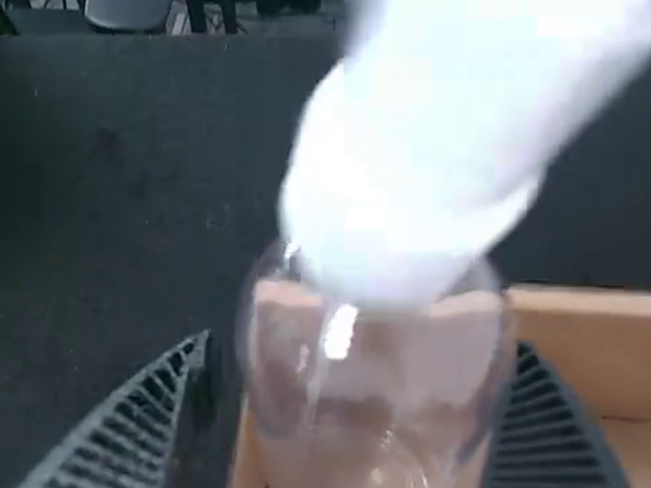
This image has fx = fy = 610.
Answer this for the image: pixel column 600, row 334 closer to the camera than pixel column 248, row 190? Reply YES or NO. YES.
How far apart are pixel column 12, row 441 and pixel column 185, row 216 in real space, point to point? 83 mm.
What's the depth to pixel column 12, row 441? 159 mm.
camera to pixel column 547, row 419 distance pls 103 mm.
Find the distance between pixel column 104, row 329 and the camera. 177 mm.
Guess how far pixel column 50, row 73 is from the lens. 241 mm.
